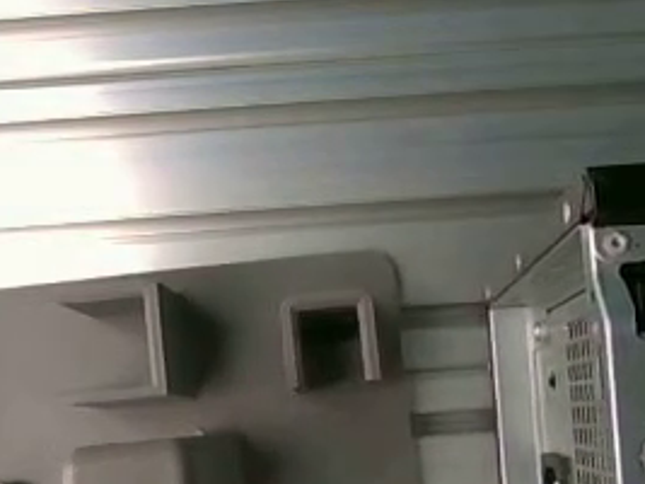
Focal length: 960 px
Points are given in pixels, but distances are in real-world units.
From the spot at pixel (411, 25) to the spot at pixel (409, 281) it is 9.8 centimeters.
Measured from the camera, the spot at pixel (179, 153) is 37.1 centimeters away.
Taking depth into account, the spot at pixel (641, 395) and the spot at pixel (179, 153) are 23.4 centimeters apart.
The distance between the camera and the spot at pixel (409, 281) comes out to 35.7 centimeters.
